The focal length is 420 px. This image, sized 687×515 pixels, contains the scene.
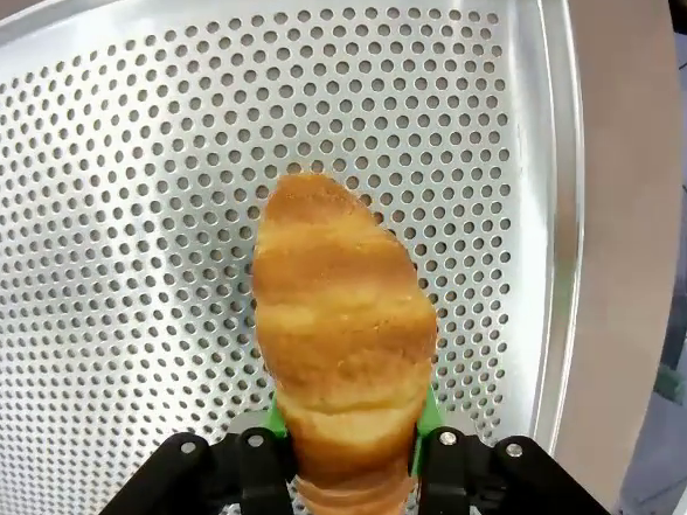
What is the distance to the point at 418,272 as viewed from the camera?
0.16m

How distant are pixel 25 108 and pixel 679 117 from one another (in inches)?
11.80

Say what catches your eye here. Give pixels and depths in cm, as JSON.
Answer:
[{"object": "bread", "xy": [346, 331], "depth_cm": 10.2}]

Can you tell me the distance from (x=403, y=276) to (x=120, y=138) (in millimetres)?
113

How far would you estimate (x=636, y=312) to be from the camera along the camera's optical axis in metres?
0.18

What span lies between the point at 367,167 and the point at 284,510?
0.375 ft

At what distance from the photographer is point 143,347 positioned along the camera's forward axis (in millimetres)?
158

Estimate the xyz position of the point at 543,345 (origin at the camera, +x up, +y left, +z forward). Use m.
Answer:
(-0.040, -0.091, 0.175)

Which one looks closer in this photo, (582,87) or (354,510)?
(354,510)

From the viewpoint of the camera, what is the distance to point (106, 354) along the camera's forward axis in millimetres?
157

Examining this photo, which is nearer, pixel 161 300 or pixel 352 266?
pixel 352 266

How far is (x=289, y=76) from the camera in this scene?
13.9 centimetres

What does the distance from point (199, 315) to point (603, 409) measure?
0.701 ft

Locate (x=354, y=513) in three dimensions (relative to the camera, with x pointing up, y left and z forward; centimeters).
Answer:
(-8.2, -0.3, 11.8)

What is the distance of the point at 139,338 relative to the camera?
0.16 m

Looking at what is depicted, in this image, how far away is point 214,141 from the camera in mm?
142

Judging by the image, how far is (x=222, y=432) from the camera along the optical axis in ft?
0.56

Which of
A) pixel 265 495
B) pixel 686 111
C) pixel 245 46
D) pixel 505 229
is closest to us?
pixel 265 495
